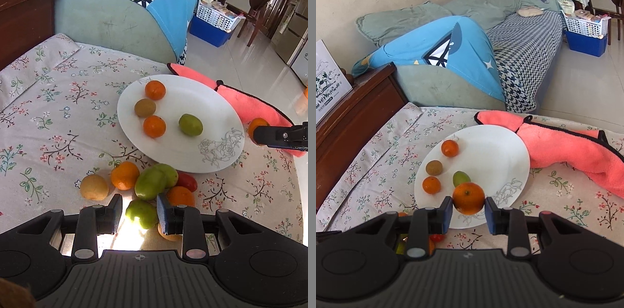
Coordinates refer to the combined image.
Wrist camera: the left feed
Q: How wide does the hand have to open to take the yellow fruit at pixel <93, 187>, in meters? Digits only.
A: 0.032
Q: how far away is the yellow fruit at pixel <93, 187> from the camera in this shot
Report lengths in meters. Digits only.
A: 0.187
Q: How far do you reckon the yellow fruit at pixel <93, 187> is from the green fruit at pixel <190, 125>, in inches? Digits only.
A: 6.1
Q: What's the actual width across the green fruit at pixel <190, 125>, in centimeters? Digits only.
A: 3.7
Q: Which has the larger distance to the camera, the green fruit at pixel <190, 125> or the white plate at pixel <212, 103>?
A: white plate
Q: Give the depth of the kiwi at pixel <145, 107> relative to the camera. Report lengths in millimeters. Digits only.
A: 261
